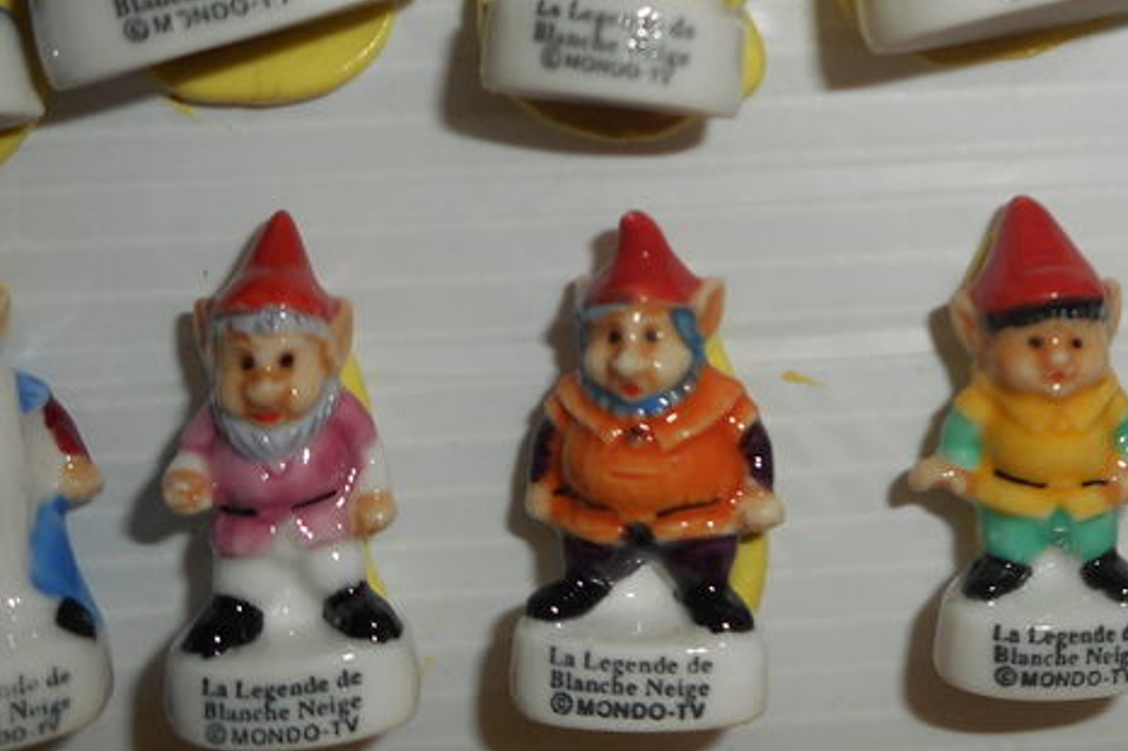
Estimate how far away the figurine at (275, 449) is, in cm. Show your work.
Edges: (282, 211), (292, 750)
Real size ≈ 3.7 cm
Size in the image = √((292 - 282)² + (750 - 211)²) = 539 px
Focal length ≈ 1740 px
Depth = focal length · real size / size in the image = 1740 · 3.7 / 539 = 11.9 cm
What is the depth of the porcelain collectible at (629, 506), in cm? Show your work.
Edges: (646, 212), (620, 731)
Real size ≈ 3.6 cm
Size in the image = √((646 - 620)² + (731 - 212)²) = 520 px
Depth = focal length · real size / size in the image = 1740 · 3.6 / 520 = 12.0 cm
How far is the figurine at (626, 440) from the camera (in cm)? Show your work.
Edges: (646, 212), (616, 733)
Real size ≈ 3.6 cm
Size in the image = √((646 - 616)² + (733 - 212)²) = 522 px
Depth = focal length · real size / size in the image = 1740 · 3.6 / 522 = 12.0 cm
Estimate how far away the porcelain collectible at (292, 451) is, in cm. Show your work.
Edges: (275, 211), (345, 747)
Real size ≈ 3.7 cm
Size in the image = √((345 - 275)² + (747 - 211)²) = 541 px
Depth = focal length · real size / size in the image = 1740 · 3.7 / 541 = 11.9 cm
